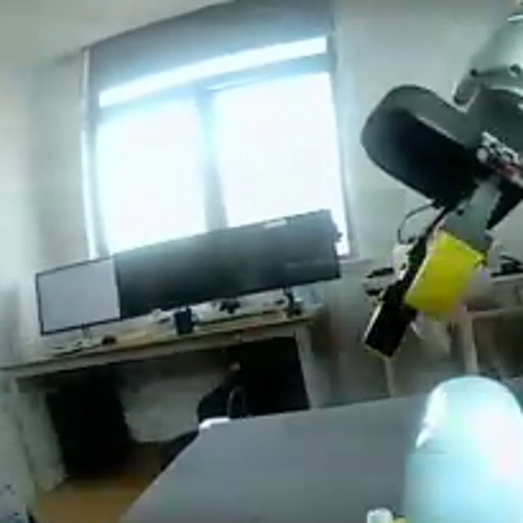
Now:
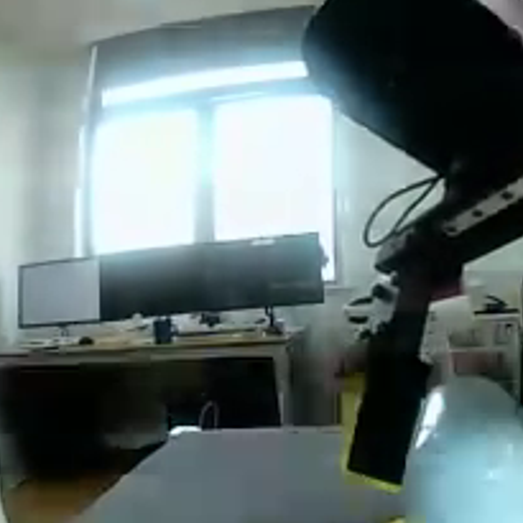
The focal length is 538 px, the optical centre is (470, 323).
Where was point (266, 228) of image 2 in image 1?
[277, 209]
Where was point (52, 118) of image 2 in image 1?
[51, 125]
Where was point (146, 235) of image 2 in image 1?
[159, 229]
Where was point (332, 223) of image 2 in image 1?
[343, 198]
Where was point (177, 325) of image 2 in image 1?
[197, 314]
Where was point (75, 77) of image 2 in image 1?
[70, 83]
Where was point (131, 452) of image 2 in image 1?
[166, 445]
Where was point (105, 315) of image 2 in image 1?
[125, 312]
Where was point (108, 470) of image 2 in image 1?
[146, 465]
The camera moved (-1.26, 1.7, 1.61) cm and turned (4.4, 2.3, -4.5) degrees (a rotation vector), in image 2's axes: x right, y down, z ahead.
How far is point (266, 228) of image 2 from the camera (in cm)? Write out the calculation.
Match in image 1: (277, 209)
Lens distortion: too large to triangulate
Depth ≈ 267.9 cm
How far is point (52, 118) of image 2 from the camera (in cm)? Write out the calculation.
Match in image 1: (51, 125)
Lens distortion: too large to triangulate
Depth ≈ 226.8 cm
